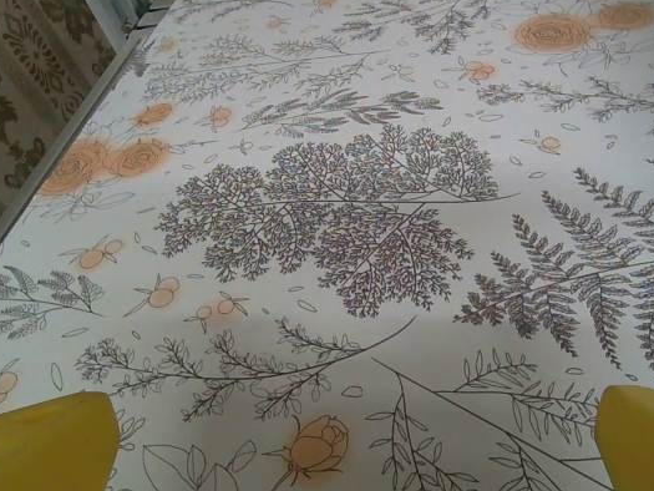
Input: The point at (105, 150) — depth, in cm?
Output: 27.9 cm
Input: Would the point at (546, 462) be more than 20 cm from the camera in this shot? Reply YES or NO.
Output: NO
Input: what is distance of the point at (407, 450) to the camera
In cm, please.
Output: 14.9 cm
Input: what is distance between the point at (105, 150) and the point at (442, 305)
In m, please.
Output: 0.212 m
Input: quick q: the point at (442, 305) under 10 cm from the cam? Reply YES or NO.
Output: NO
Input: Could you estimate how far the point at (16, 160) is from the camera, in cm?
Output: 35.4 cm
